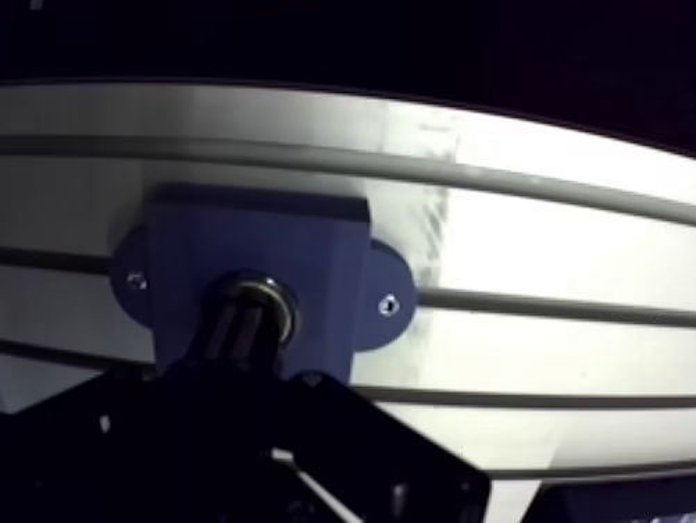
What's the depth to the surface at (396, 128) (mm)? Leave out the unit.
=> 182
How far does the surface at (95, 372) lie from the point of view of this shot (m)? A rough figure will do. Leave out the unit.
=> 0.22
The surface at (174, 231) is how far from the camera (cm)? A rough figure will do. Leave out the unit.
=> 17
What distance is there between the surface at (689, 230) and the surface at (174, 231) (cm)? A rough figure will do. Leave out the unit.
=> 21
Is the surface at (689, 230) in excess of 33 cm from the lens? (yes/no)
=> no
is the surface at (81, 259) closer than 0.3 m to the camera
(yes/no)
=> yes
